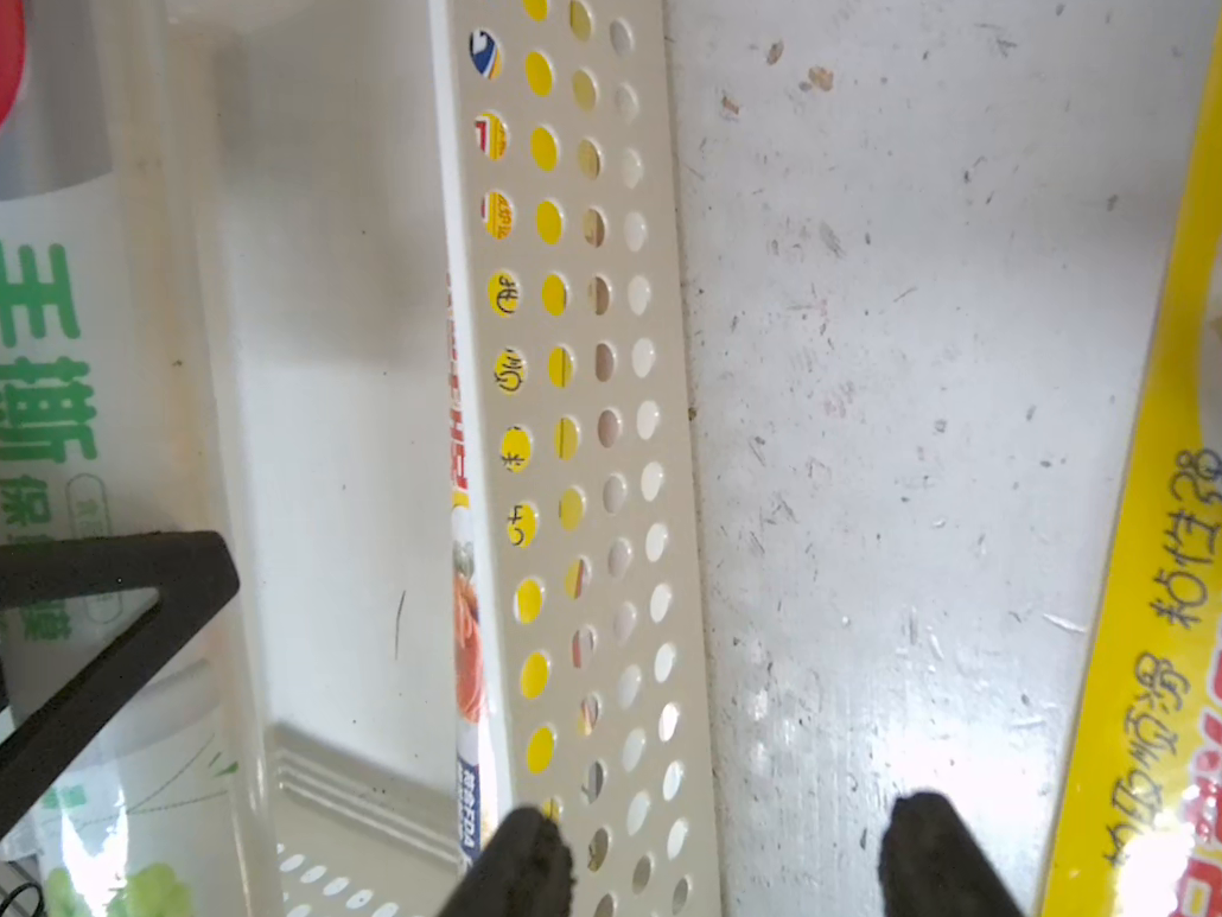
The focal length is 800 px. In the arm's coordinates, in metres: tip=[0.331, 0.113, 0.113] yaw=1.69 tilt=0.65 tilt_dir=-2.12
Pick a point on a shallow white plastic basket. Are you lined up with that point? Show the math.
Shallow white plastic basket: at (363, 131)
Going straight down, the gripper lands at: (942, 606)
Offset right in the image ~ -0.198 m
Offset up in the image ~ 0.121 m
Image right, in the arm's axes = (cos(yaw), sin(yaw)) = (cos(1.69), sin(1.69)) = (-0.119, 0.993)
Image up, in the arm's axes = (-sin(yaw), cos(yaw)) = (-0.993, -0.119)
Move = offset right * image right + offset up * image up = -0.198 * (-0.119, 0.993) + 0.121 * (-0.993, -0.119) = (-0.097, -0.211) m
Target = tip + move = (0.331, 0.113) + (-0.097, -0.211) = (0.234, -0.098) m
Distance to move = sqrt((-0.097)**2 + (-0.211)**2) = 0.232 m
Lined up (within 0.02 m)? 0.232 >= 0.02, so no
